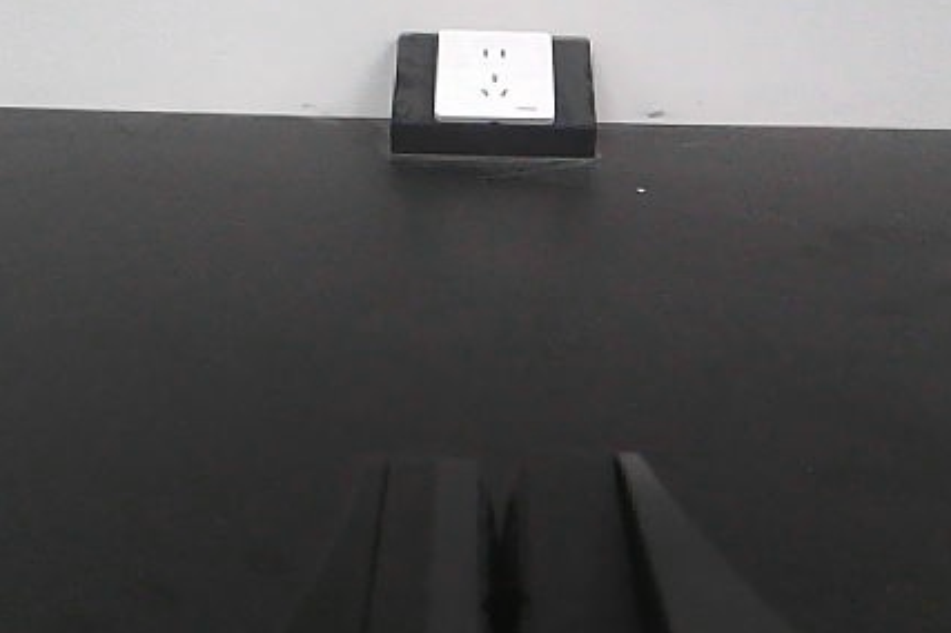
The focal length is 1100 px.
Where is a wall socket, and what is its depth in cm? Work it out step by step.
Location: (491, 72)
Edge pixels: (435, 78), (553, 78)
Size in the image = 553 - 435 = 118 px
Actual size ≈ 8.6 cm
Distance from the camera = focal length · actual size / size in the image = 1100 · 8.6 / 118 = 80.2 cm
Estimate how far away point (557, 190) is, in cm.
72.8
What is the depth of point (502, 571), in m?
0.096
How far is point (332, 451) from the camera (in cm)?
44.3
